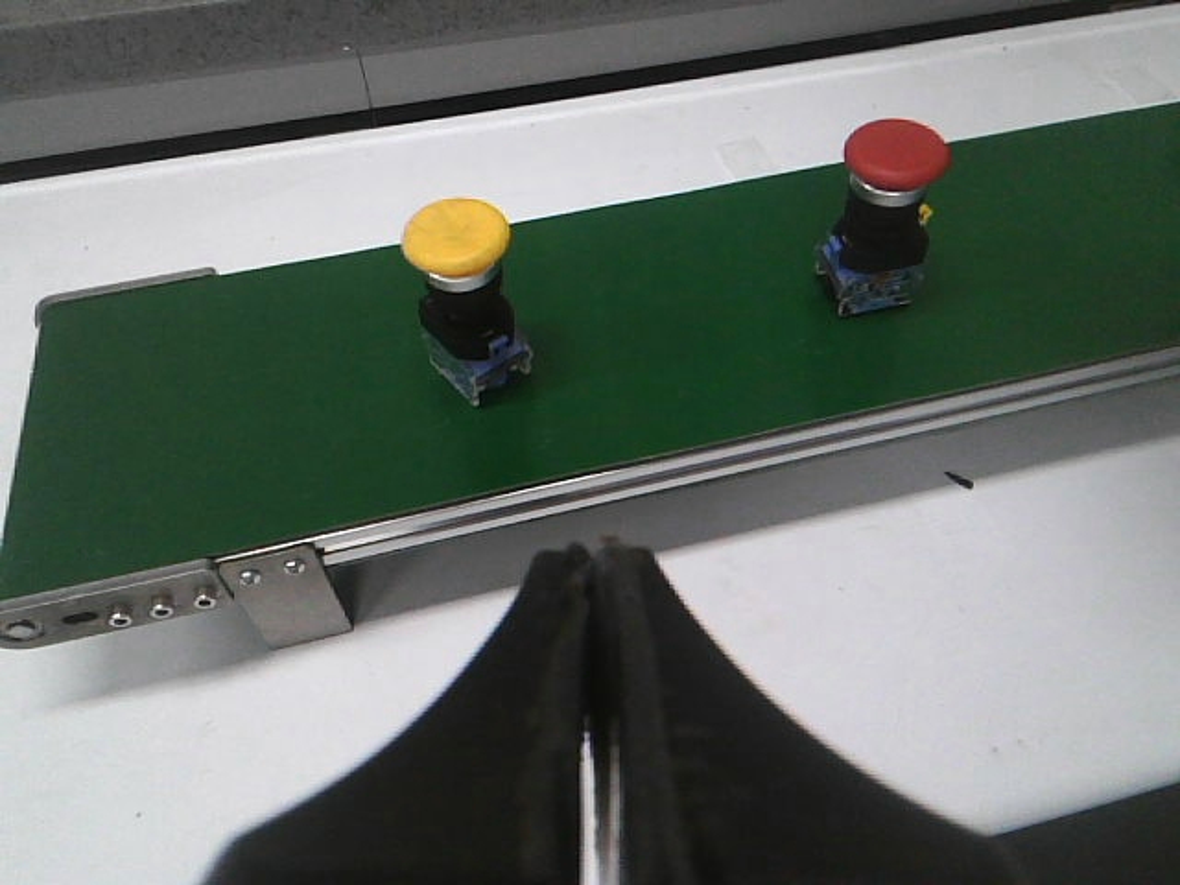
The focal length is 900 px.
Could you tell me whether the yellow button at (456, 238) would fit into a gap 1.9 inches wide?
yep
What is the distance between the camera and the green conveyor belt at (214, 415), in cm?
approximately 36.0 centimeters
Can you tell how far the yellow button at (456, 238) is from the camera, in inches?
approximately 12.1 inches
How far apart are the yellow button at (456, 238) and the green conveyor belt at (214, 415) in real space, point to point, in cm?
approximately 13.1 centimeters
